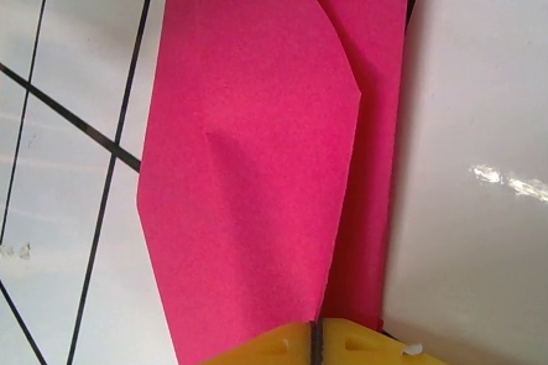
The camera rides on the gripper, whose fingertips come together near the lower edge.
[request] How far does the TCP still need to travel forward to reach the level of the paper located at (271, 115), in cm? Just the number.
[reply] 3.1
[request] Estimate how far the paper located at (271, 115) sits to the left or right of the gripper tips. I need it in cm. Just the number. Use signs: + is left.
[reply] +1.0
[request] Up-down offset from the TCP line to the paper located at (271, 115), per the wrist camera, in cm? Just the number. Positive means up.
[reply] +3.6
